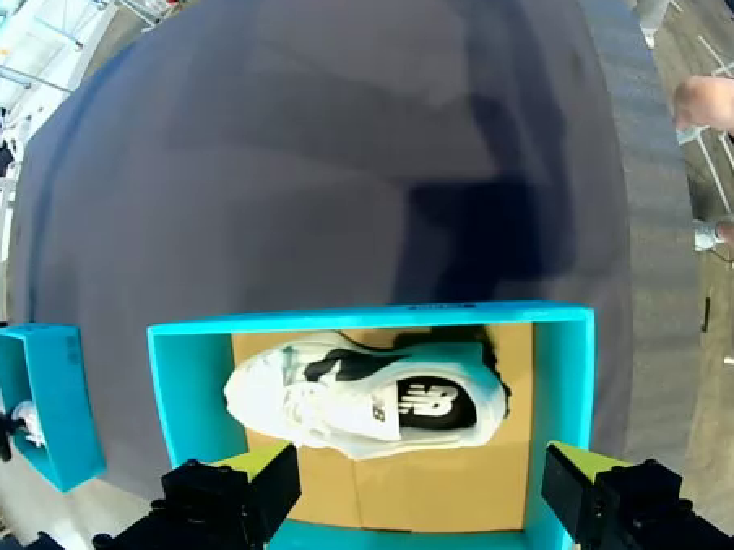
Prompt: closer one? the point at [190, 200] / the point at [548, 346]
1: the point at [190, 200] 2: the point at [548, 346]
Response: 2

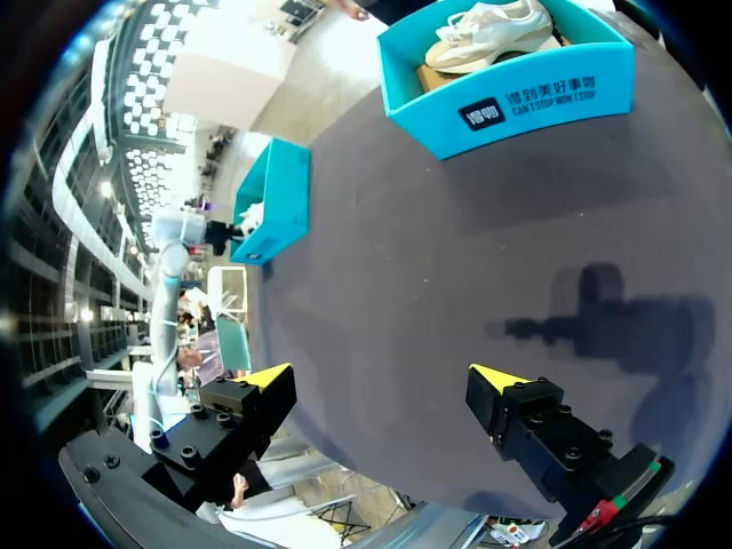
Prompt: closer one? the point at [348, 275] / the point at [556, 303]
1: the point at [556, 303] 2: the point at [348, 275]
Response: 1

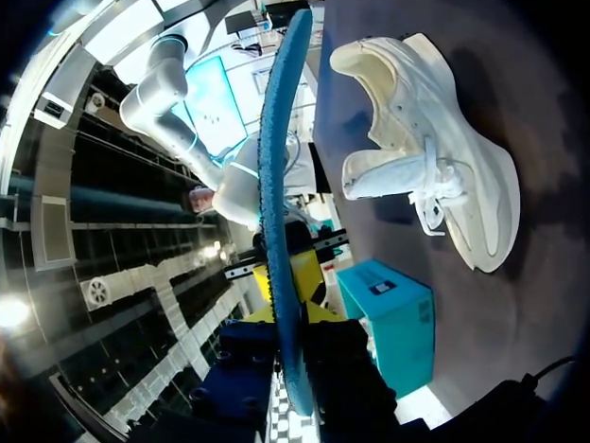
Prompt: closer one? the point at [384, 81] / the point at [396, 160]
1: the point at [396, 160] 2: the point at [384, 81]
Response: 1

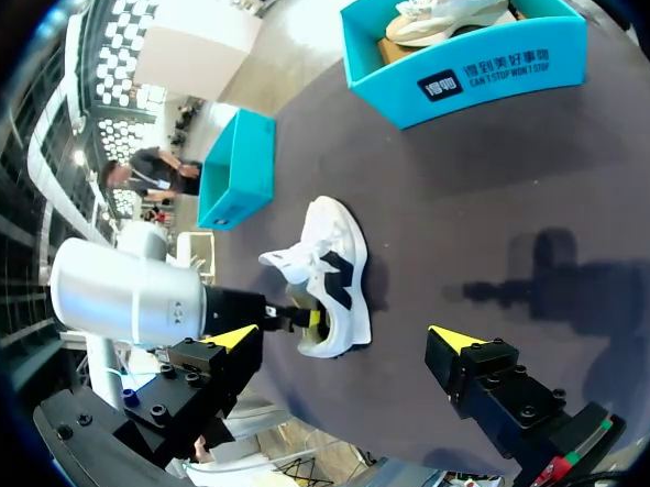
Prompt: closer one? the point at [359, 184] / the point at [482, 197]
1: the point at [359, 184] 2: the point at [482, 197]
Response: 2

